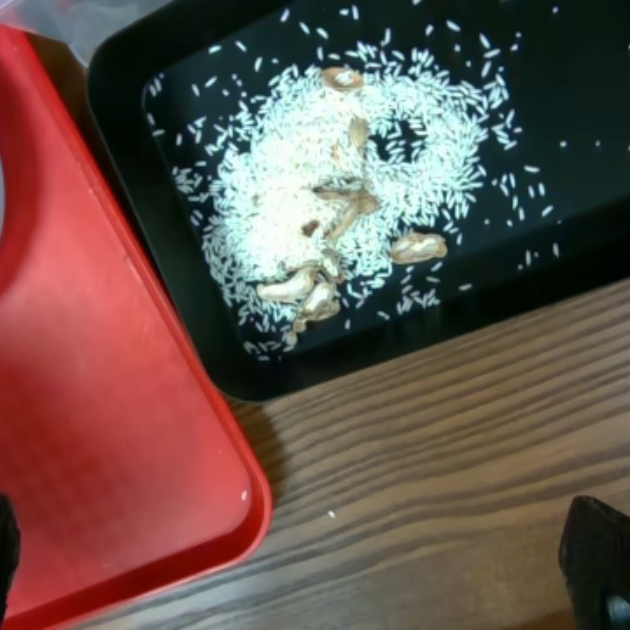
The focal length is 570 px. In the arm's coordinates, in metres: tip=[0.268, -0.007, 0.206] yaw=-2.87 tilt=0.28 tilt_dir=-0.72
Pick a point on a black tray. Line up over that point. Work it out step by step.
Black tray: at (627, 228)
Where the gripper would land: (352, 301)
Gap right in the picture ~ 0.131 m
Gap up in the picture ~ 0.040 m
Picture right, in the arm's axes = (cos(yaw), sin(yaw)) = (cos(-2.87), sin(-2.87)) = (-0.963, -0.268)
Picture up, in the arm's axes = (-sin(yaw), cos(yaw)) = (0.268, -0.963)
Move = gap right * picture right + gap up * picture up = 0.131 * (-0.963, -0.268) + 0.040 * (0.268, -0.963) = (-0.115, -0.074) m
Goal = tip + move = (0.268, -0.007) + (-0.115, -0.074) = (0.153, -0.081) m
Length of the move = sqrt((-0.115)**2 + (-0.074)**2) = 0.137 m
Lined up to begin with (within 0.02 m)? 0.137 >= 0.02, so no
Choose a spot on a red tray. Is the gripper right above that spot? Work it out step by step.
Red tray: at (46, 403)
Where the gripper would land: (352, 301)
Gap right in the picture ~ -0.187 m
Gap up in the picture ~ -0.071 m
Picture right, in the arm's axes = (cos(yaw), sin(yaw)) = (cos(-2.87), sin(-2.87)) = (-0.963, -0.268)
Picture up, in the arm's axes = (-sin(yaw), cos(yaw)) = (0.268, -0.963)
Move = gap right * picture right + gap up * picture up = -0.187 * (-0.963, -0.268) + (-0.071) * (0.268, -0.963) = (0.161, 0.118) m
Goal = tip + move = (0.268, -0.007) + (0.161, 0.118) = (0.429, 0.111) m
Length of the move = sqrt(0.161**2 + 0.118**2) = 0.200 m
Lined up (within 0.02 m)? 0.200 >= 0.02, so no
